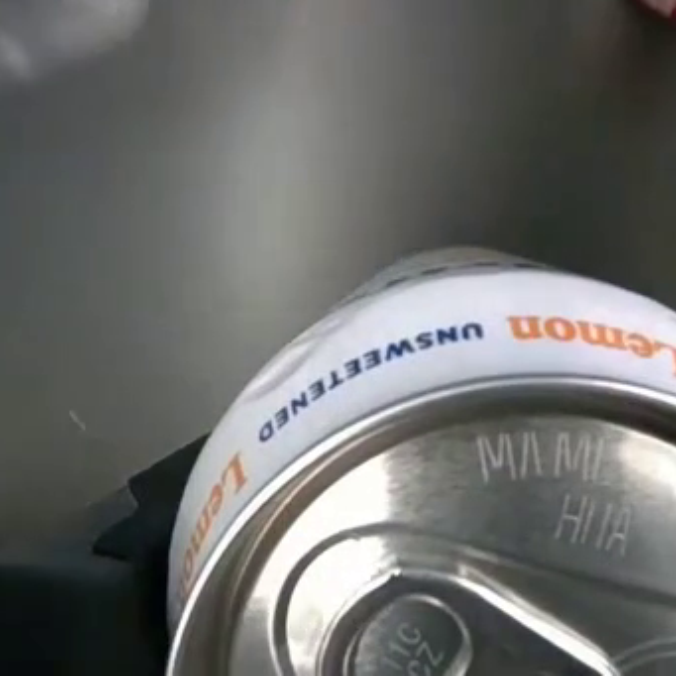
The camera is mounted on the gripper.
whats the distance gripper tips -> the lemon can at column 532, row 508
About 5.9 cm
